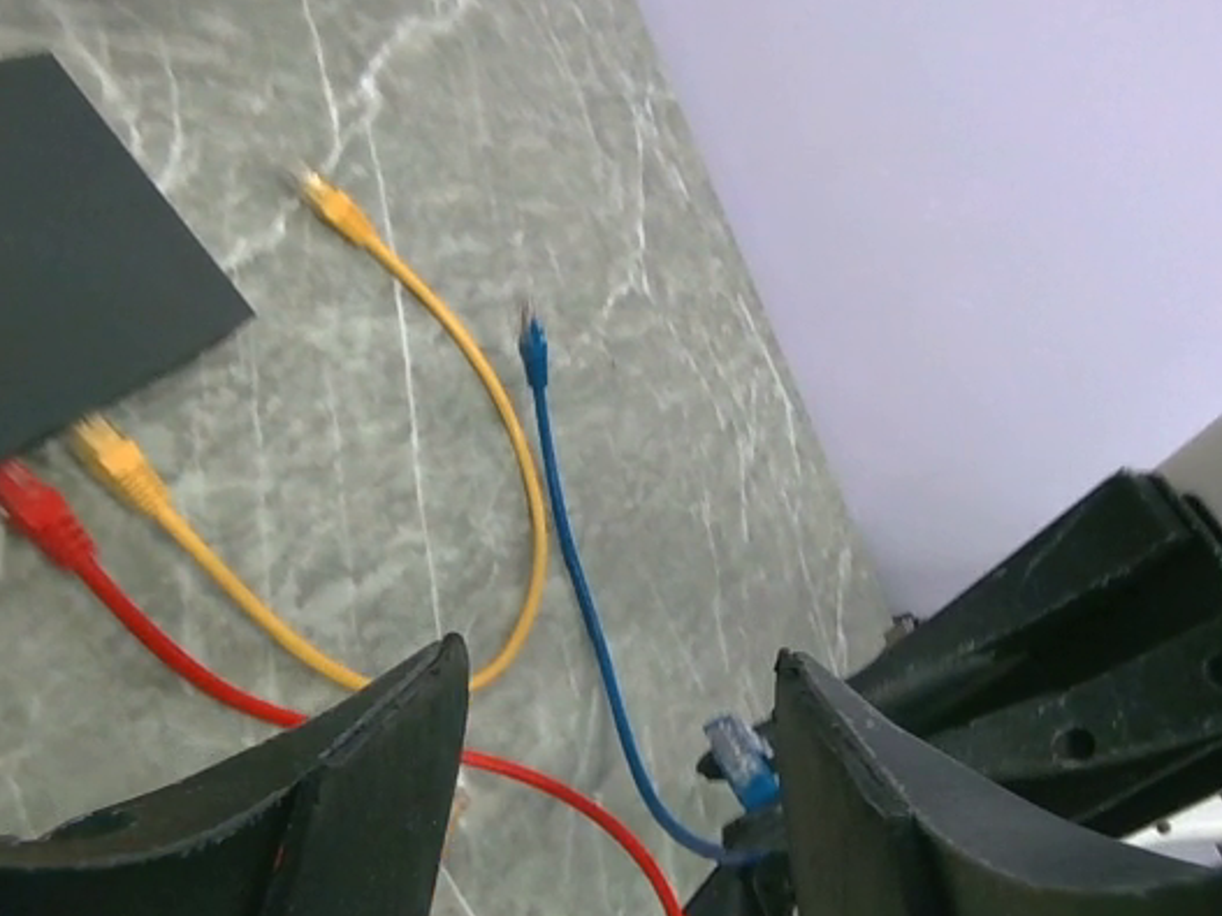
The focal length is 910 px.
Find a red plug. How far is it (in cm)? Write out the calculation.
Position in the image: (22, 495)
Edges: (22, 535), (58, 493)
Span in the image = √((58 − 22)² + (535 − 493)²) = 55 px
Physical span ≈ 1.5 cm
Distance from the camera = focal length × physical span / span in the image = 910 × 1.5 / 55 = 24.8 cm
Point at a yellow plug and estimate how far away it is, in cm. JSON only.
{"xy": [110, 453], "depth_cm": 27.3}
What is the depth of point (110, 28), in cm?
33.6
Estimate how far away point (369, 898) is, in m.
0.10
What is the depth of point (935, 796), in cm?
8.6
